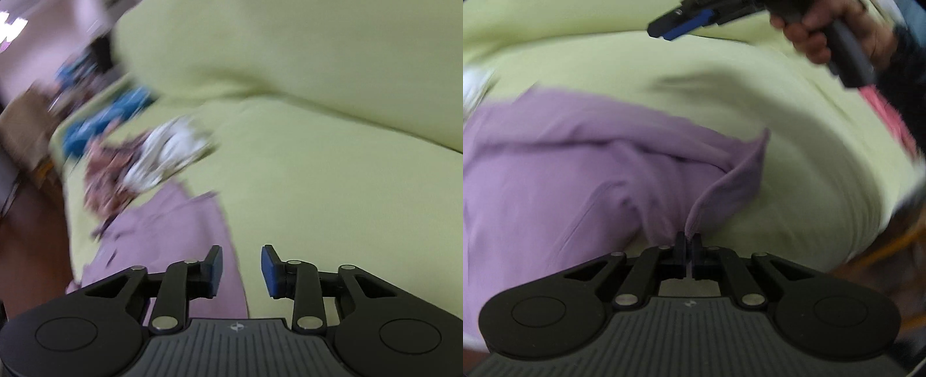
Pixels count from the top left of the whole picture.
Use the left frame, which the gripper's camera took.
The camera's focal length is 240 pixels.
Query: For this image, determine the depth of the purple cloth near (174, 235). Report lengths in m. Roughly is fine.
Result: 0.34 m
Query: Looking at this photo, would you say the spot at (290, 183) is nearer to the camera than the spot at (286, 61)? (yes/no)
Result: yes
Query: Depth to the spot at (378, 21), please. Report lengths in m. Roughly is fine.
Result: 0.21 m
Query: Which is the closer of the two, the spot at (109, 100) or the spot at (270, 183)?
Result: the spot at (270, 183)
